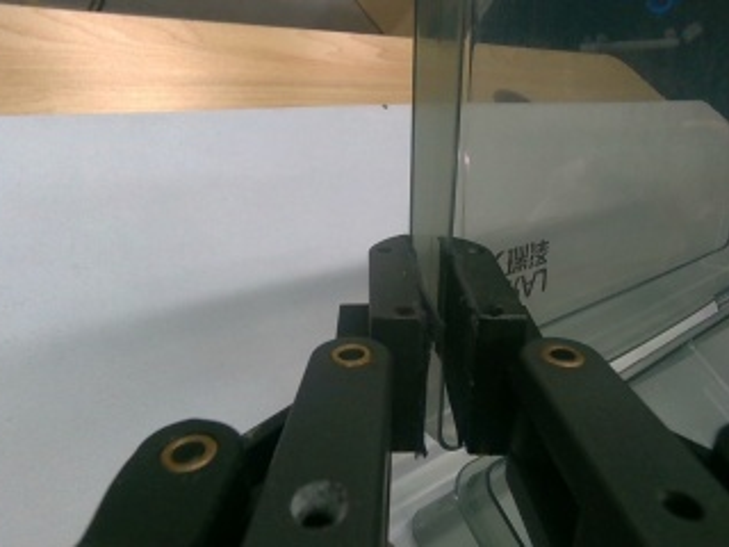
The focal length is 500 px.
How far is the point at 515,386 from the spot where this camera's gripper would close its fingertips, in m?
0.040

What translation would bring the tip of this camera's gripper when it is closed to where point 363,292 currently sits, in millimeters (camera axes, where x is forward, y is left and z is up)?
(62, 13, -5)

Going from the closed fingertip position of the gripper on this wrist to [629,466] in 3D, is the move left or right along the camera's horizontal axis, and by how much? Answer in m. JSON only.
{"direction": "right", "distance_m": 0.017}

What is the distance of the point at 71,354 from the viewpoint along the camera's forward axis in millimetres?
127

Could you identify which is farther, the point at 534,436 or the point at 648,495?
the point at 534,436

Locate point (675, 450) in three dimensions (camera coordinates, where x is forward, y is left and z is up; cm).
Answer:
(5.6, -3.6, -2.0)

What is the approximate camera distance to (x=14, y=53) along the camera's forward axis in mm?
211

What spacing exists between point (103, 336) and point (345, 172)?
0.115m

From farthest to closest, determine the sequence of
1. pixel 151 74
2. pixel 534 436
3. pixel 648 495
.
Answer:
pixel 151 74 → pixel 534 436 → pixel 648 495

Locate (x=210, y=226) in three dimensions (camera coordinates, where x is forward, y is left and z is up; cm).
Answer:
(16.7, 5.1, 1.6)

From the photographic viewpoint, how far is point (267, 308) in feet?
0.509

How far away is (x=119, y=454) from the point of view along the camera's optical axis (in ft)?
0.383

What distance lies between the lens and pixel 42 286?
134 mm

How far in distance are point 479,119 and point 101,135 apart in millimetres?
129

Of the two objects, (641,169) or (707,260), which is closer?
(641,169)

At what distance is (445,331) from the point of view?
95 mm

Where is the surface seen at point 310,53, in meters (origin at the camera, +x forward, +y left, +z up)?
(0.300, 0.033, 0.134)

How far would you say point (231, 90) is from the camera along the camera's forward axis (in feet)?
0.824

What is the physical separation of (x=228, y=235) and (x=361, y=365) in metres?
0.108

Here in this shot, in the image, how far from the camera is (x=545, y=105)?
151 millimetres

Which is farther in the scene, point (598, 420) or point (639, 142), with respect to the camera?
point (639, 142)

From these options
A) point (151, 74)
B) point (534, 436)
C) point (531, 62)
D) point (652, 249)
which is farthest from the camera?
point (151, 74)

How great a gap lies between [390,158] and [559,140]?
86 millimetres

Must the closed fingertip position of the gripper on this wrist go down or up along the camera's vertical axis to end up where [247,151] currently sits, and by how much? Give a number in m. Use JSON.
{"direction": "up", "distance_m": 0.050}

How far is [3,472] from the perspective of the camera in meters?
0.107

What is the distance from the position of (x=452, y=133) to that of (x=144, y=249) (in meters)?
0.104
